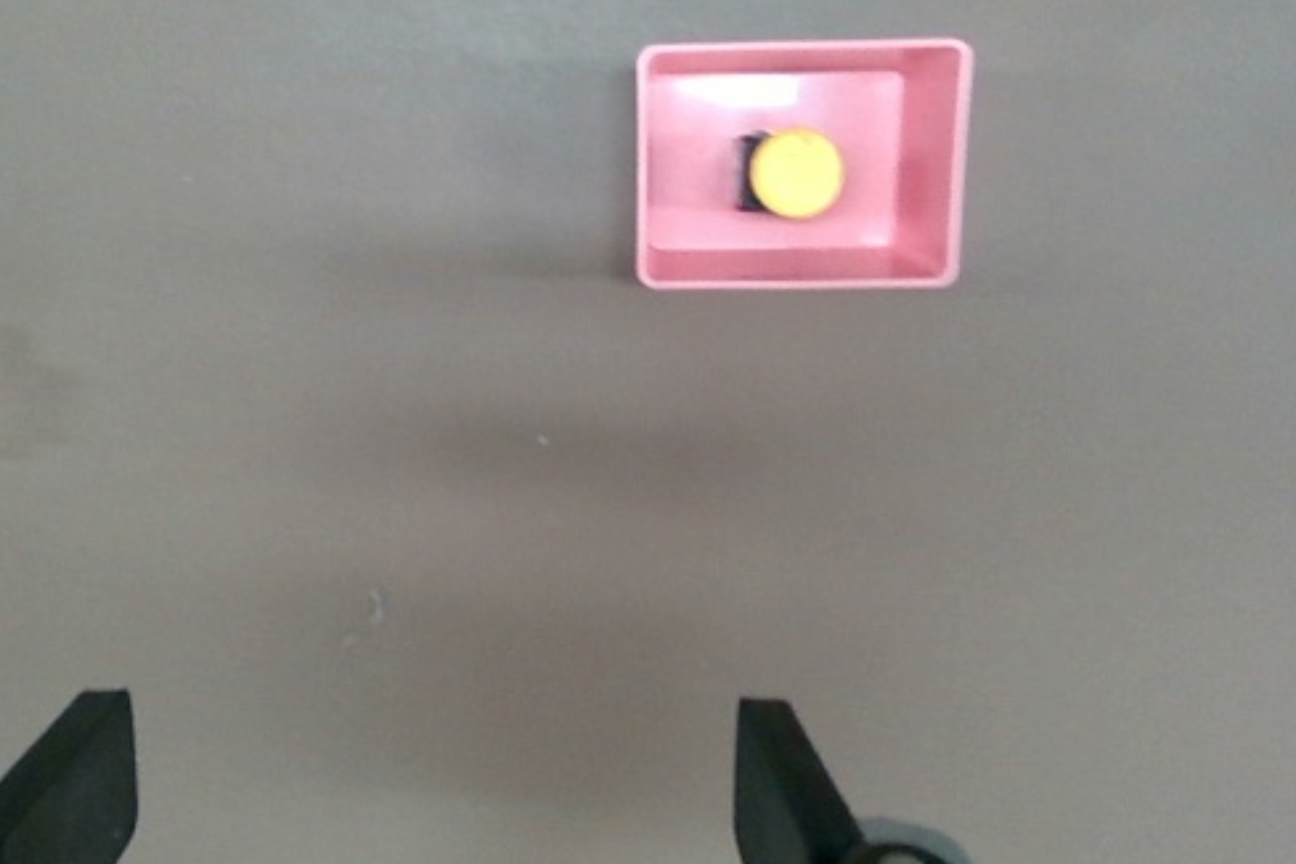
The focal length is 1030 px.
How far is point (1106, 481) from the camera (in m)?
0.55
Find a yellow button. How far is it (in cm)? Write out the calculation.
Location: (799, 173)
Endpoints: (748, 173), (844, 173)
Span in pixels = 844 − 748 = 96 px
Real span ≈ 4.2 cm
Distance from the camera = focal length × real span ÷ span in pixels = 1030 × 4.2 ÷ 96 = 45.1 cm
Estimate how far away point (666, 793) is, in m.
0.61
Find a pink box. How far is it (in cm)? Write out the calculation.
Location: (891, 96)
Endpoints: (640, 164), (963, 164)
Span in pixels = 963 − 640 = 323 px
Real span ≈ 15.5 cm
Distance from the camera = focal length × real span ÷ span in pixels = 1030 × 15.5 ÷ 323 = 49.4 cm
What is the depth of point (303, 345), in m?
0.57
